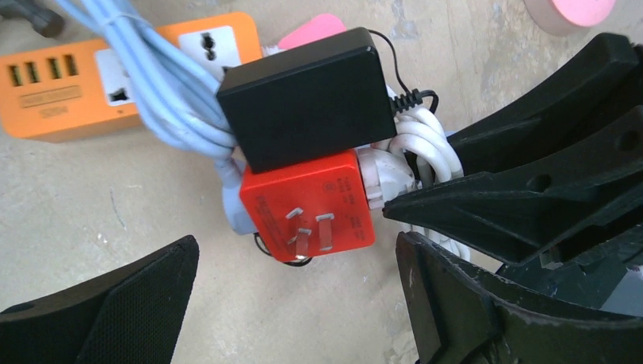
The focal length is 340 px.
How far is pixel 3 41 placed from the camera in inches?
8.71

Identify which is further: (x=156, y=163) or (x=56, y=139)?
(x=156, y=163)

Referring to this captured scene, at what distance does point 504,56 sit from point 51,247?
0.425 m

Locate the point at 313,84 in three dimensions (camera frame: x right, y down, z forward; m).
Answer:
(-0.003, -0.039, 0.136)

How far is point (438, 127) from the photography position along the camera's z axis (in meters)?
0.173

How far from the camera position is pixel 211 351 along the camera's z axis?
0.261 m

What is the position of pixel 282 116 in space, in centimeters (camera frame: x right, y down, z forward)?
(-1.7, -2.8, 14.4)

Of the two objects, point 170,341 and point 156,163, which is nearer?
point 170,341

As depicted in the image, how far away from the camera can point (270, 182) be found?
15.7 centimetres

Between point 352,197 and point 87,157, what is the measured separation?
7.58 inches

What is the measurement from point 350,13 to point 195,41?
154mm

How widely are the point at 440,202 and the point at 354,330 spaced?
17.2 centimetres

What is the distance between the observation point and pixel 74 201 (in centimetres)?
23.3

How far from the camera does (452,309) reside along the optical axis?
99 mm

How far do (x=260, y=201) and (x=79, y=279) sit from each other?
166 mm

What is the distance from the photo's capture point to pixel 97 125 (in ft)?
0.682

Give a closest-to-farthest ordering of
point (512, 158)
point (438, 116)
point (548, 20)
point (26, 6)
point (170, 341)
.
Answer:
point (170, 341)
point (512, 158)
point (26, 6)
point (438, 116)
point (548, 20)

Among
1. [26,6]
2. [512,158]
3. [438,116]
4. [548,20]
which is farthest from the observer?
[548,20]

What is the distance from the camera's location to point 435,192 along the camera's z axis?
176 mm

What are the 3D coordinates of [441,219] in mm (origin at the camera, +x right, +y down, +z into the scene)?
(66, 21, 189)

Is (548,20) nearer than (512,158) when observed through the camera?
No

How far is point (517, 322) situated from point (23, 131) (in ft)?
0.819

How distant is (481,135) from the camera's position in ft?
0.584
